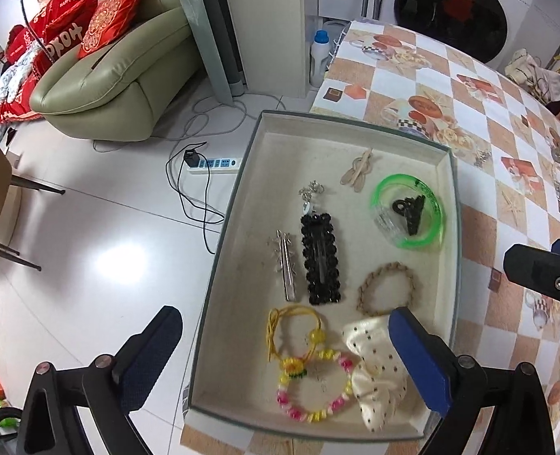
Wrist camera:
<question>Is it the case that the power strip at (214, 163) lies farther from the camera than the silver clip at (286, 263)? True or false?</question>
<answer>true</answer>
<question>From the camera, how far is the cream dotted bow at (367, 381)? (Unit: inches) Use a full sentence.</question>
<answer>The estimated depth of the cream dotted bow at (367, 381) from the camera is 6 inches.</answer>
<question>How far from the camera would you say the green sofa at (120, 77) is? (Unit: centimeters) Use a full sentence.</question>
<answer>Measured from the camera, the green sofa at (120, 77) is 51 centimeters away.</answer>
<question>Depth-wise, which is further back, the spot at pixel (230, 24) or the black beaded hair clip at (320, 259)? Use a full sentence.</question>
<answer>Ranking the spot at pixel (230, 24) and the black beaded hair clip at (320, 259) by depth, the farther comes out as the spot at pixel (230, 24).</answer>
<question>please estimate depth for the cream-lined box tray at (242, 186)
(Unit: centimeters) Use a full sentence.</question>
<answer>The estimated depth of the cream-lined box tray at (242, 186) from the camera is 23 centimeters.</answer>
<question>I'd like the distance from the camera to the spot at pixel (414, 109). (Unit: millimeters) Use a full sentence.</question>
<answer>The estimated depth of the spot at pixel (414, 109) from the camera is 276 millimeters.</answer>
